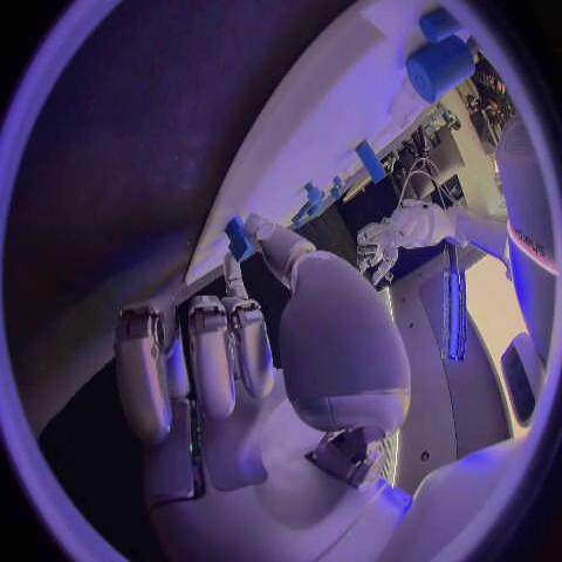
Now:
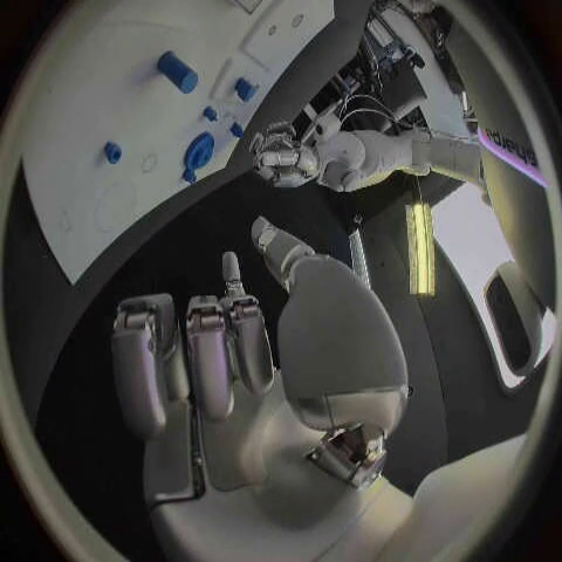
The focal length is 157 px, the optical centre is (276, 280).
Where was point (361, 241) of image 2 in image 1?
[390, 299]
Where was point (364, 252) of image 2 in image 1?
[393, 310]
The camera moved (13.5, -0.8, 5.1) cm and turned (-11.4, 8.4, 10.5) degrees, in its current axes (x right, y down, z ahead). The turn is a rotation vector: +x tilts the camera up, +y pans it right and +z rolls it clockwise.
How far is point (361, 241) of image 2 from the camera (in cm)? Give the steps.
In image 1: (390, 299)
Lens distortion: too large to triangulate
Estimated depth ≈ 230.0 cm
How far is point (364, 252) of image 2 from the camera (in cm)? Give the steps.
In image 1: (393, 310)
Lens distortion: too large to triangulate
Estimated depth ≈ 217.5 cm
